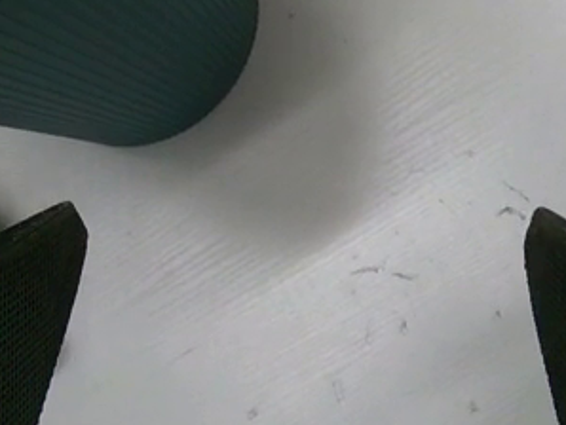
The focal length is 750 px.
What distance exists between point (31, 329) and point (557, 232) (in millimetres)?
92

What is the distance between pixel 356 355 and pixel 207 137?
0.157 meters

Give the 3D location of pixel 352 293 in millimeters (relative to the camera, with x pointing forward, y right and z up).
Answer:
(423, 40, -45)

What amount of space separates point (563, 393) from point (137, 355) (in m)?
0.361

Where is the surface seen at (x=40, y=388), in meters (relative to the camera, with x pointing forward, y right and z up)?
(0.138, -0.043, -0.031)

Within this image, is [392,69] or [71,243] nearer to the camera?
[71,243]

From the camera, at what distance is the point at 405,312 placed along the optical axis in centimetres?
41.4

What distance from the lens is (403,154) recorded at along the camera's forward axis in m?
0.422

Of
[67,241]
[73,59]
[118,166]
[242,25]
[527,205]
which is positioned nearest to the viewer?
[67,241]

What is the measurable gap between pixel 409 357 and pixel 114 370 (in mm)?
176

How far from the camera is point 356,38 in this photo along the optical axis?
43.7cm

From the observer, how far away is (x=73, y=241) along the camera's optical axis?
152 mm

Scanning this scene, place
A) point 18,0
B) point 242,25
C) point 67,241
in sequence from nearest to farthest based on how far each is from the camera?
point 67,241
point 18,0
point 242,25

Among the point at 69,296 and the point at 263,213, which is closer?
the point at 69,296

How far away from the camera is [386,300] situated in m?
0.417

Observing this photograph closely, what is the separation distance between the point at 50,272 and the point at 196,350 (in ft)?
1.035

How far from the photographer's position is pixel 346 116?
43.4cm

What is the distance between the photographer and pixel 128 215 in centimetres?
46.8

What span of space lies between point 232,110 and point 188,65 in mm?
72

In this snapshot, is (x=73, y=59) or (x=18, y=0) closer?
(x=18, y=0)

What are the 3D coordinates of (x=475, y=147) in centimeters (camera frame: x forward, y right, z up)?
(41.1, 10.9, 3.7)

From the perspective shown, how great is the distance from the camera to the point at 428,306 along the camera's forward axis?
41.1 cm

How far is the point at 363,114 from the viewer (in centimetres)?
43.1
